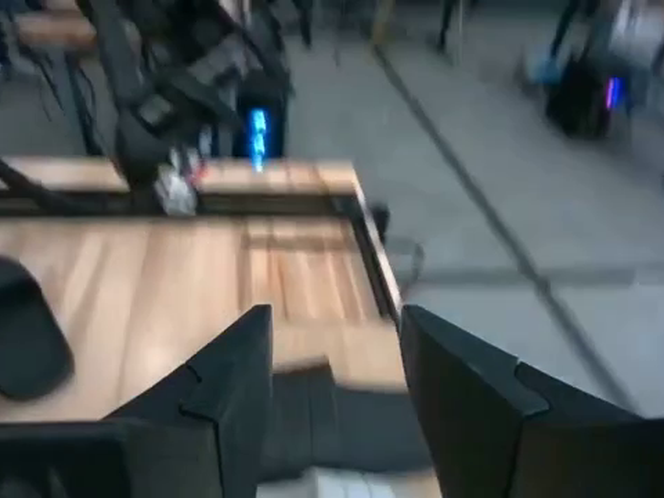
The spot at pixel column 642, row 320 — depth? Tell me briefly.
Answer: I'd say 2.02 metres.
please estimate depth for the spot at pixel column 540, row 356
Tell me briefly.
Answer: I'd say 1.79 metres.
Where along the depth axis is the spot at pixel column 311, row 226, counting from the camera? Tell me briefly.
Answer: 0.81 metres from the camera.
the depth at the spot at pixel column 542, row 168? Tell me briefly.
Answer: 2.97 metres or so.
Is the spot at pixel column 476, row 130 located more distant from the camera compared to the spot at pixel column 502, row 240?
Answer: yes
